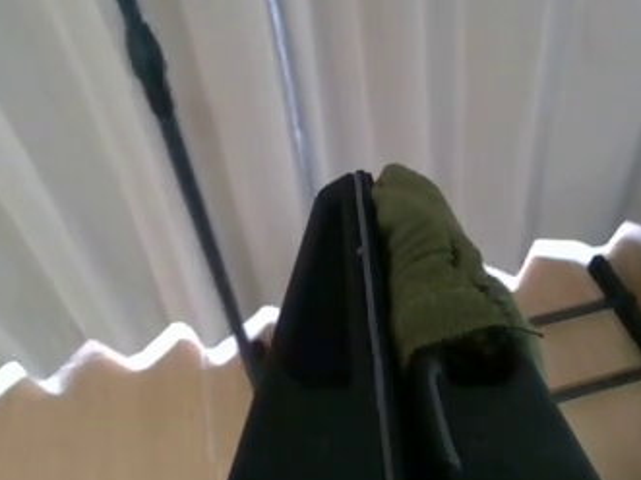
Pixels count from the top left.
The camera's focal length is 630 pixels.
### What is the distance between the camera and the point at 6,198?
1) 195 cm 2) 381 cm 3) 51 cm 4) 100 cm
4) 100 cm

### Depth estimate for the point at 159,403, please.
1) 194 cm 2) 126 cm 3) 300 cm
2) 126 cm

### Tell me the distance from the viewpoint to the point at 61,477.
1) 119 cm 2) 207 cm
1) 119 cm

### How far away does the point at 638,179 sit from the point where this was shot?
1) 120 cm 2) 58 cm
1) 120 cm

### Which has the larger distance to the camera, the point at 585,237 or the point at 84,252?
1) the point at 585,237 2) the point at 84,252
1) the point at 585,237

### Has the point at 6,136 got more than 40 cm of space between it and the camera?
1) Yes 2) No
1) Yes

